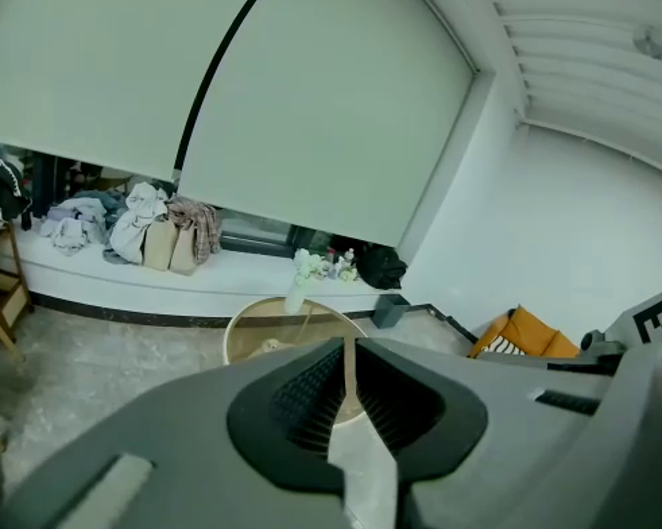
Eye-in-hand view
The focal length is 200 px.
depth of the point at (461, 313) around 221.1 cm
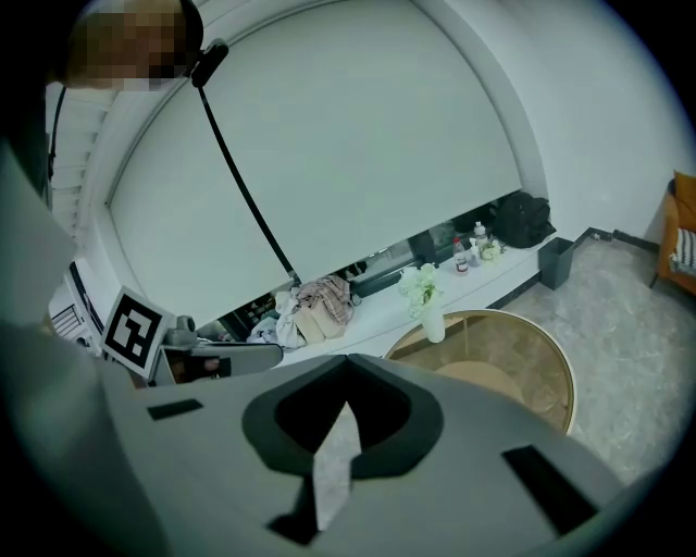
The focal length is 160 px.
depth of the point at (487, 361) around 52.0 cm
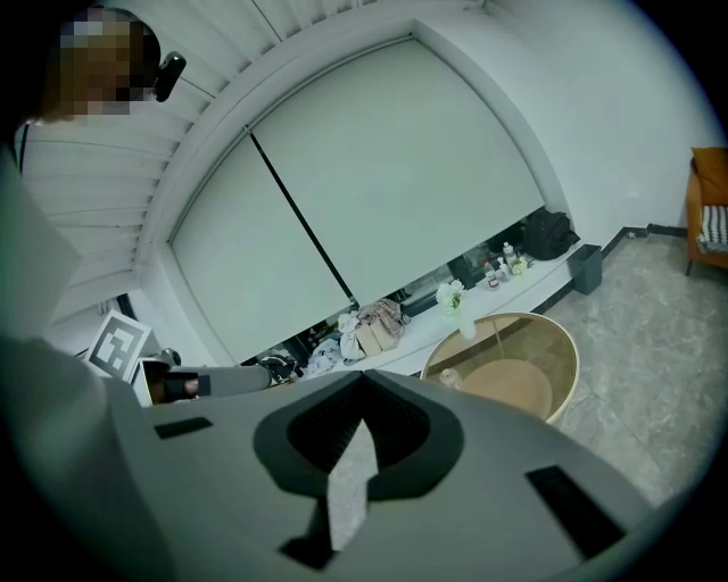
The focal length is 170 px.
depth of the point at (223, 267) around 143.4 cm
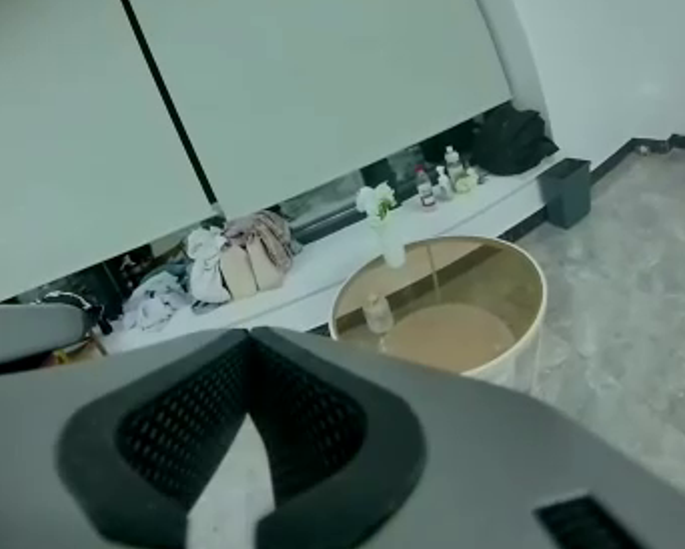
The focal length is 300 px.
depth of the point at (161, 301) around 135.3 cm
